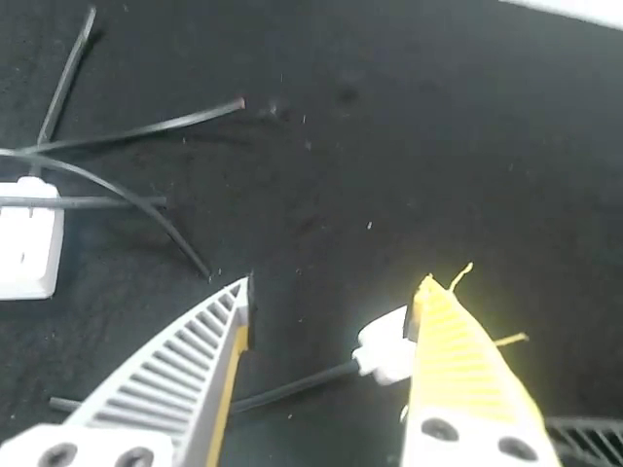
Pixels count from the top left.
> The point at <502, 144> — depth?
~0.330 m
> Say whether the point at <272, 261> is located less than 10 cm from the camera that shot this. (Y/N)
N
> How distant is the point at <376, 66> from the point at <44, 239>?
~0.269 m
